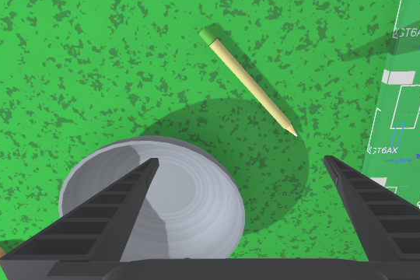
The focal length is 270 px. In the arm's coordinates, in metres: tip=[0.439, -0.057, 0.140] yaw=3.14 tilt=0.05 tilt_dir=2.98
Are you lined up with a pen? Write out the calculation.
Pen: pixel (246, 78)
Where the gripper would land: (233, 100)
Error right in the image ≈ 0.012 m
Error up in the image ≈ 0.024 m
Image right, in the arm's axes = (cos(yaw), sin(yaw)) = (cos(3.14), sin(3.14)) = (-1.000, 0.002)
Image up, in the arm's axes = (-sin(yaw), cos(yaw)) = (-0.002, -1.000)
Move = error right × image right + error up × image up = 0.012 × (-1.000, 0.002) + 0.024 × (-0.002, -1.000) = (-0.012, -0.024) m
Goal = tip + move = (0.439, -0.057) + (-0.012, -0.024) = (0.427, -0.081) m
Distance to move = √((-0.012)² + (-0.024)²) = 0.027 m
Lined up (within 0.02 m)? 0.027 ≥ 0.02, so no
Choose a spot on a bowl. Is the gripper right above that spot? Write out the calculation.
Bowl: pixel (173, 202)
Where the gripper would land: (233, 100)
Error right in the image ≈ -0.073 m
Error up in the image ≈ -0.119 m
Image right, in the arm's axes = (cos(yaw), sin(yaw)) = (cos(3.14), sin(3.14)) = (-1.000, 0.002)
Image up, in the arm's axes = (-sin(yaw), cos(yaw)) = (-0.002, -1.000)
Move = error right × image right + error up × image up = -0.073 × (-1.000, 0.002) + (-0.119) × (-0.002, -1.000) = (0.073, 0.119) m
Goal = tip + move = (0.439, -0.057) + (0.073, 0.119) = (0.512, 0.062) m
Distance to move = √(0.073² + 0.119²) = 0.140 m
Lined up (within 0.02 m)? 0.140 ≥ 0.02, so no
